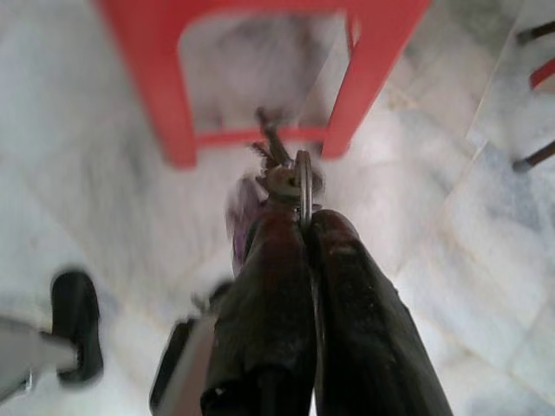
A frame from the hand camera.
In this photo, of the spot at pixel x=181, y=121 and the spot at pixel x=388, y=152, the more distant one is the spot at pixel x=388, y=152.
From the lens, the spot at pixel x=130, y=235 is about 61 centimetres away.
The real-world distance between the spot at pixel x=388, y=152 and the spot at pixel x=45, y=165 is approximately 63 centimetres.
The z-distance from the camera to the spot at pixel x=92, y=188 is 62 centimetres.
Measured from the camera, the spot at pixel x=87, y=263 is 60 centimetres away.
